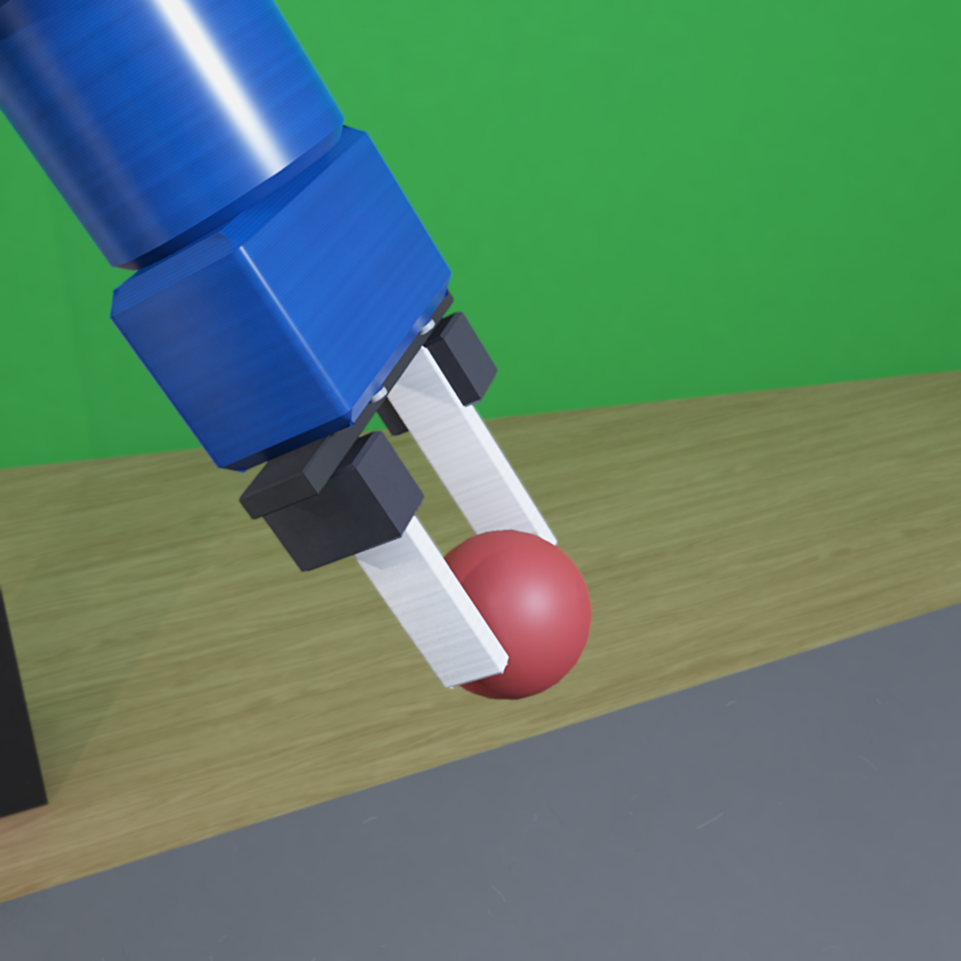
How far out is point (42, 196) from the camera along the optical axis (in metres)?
2.57

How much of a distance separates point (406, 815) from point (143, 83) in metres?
0.49

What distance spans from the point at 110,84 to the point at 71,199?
0.03 metres

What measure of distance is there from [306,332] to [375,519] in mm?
43

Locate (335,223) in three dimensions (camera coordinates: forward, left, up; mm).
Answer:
(291, 31, 56)

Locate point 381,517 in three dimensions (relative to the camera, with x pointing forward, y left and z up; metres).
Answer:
(0.283, 0.021, -0.008)

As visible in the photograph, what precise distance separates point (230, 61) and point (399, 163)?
8.155 feet

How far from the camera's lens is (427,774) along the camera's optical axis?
706 millimetres

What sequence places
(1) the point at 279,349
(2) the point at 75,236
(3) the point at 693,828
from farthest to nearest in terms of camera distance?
(2) the point at 75,236 > (3) the point at 693,828 > (1) the point at 279,349

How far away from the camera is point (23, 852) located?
6.056 feet

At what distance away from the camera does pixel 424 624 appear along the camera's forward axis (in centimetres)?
31.1

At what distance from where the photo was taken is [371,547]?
289 mm

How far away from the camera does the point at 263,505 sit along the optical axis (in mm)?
278

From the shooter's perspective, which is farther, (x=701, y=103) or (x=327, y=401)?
(x=701, y=103)

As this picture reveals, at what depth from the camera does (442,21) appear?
2569 millimetres

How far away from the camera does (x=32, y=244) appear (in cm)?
260.8

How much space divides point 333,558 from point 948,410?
2939 mm

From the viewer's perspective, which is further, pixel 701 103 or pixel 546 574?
pixel 701 103

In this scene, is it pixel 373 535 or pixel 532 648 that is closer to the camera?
pixel 373 535

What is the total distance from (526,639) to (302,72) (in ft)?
0.45

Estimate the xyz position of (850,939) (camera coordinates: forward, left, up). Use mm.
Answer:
(607, -168, -208)

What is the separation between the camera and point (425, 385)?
1.095ft

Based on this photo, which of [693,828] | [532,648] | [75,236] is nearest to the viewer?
[532,648]
